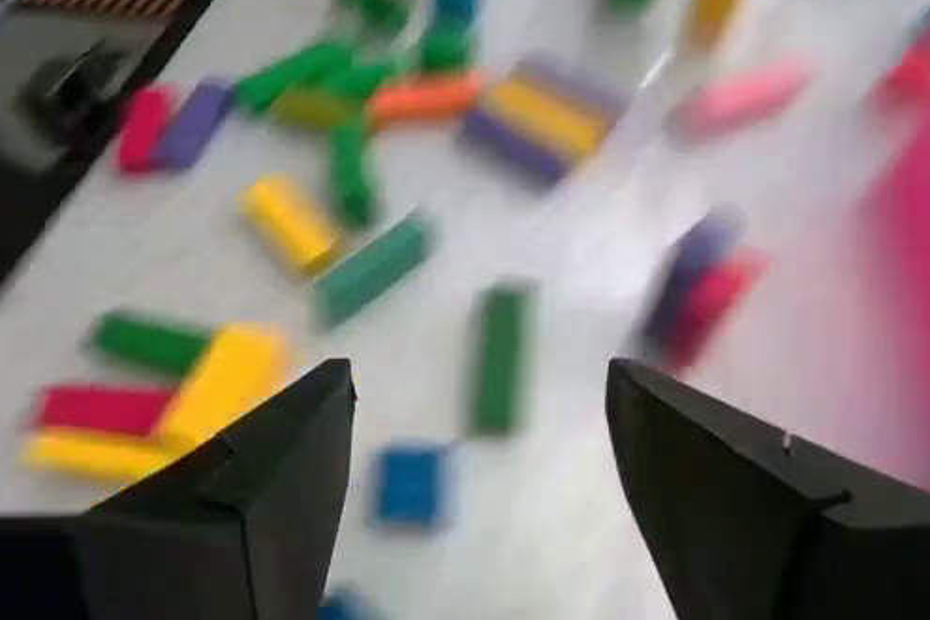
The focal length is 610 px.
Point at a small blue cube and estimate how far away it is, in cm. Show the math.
Location: (410, 463)
Edge pixels: (407, 524), (412, 445)
Apparent size = sqrt((412 - 407)^2 + (524 - 445)^2) = 79 px
True size: about 3.3 cm
Depth = focal length * true size / apparent size = 610 * 3.3 / 79 = 25.5 cm
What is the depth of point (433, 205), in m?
0.35
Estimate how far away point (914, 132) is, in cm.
33.5
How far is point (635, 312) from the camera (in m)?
0.30
